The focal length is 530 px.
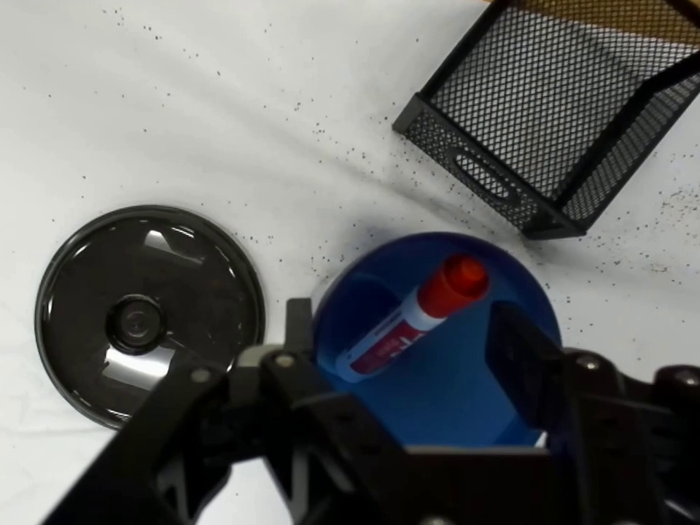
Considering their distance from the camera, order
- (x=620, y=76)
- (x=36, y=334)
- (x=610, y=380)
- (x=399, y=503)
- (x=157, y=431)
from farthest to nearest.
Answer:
(x=620, y=76), (x=36, y=334), (x=610, y=380), (x=157, y=431), (x=399, y=503)

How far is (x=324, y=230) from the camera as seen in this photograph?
288 mm

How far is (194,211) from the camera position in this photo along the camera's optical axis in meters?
0.282

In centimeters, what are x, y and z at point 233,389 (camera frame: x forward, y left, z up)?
(11.8, 2.6, -2.8)

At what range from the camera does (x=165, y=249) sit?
27.5 cm

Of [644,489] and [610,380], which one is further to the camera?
[610,380]

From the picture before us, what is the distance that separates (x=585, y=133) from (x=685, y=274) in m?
0.094

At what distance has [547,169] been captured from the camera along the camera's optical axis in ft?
0.991

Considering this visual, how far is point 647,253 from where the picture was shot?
1.007 feet

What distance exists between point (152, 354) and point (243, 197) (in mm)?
96

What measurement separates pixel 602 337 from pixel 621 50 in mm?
155

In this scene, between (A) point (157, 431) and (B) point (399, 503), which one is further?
(A) point (157, 431)

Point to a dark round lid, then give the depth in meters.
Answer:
(136, 325), 0.273 meters

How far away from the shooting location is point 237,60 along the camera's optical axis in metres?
0.284

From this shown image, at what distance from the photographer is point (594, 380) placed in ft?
0.393

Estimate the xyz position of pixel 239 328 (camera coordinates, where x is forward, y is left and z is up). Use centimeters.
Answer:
(28.0, 5.9, -3.5)

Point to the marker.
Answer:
(403, 328)

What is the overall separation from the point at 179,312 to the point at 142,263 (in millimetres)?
32

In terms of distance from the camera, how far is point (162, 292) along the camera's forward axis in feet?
0.905
